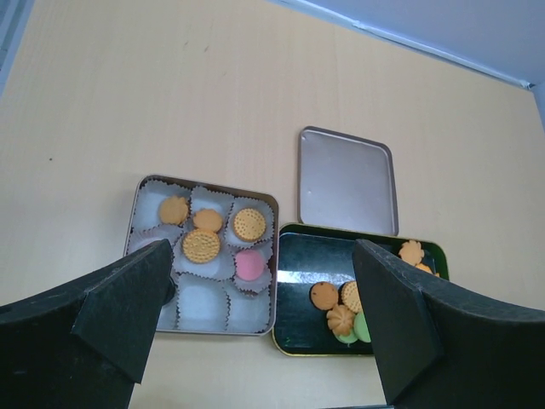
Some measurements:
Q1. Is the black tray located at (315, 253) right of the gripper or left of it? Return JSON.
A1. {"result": "right"}

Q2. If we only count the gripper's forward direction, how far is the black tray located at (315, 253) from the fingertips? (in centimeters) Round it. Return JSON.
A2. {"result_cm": 18}

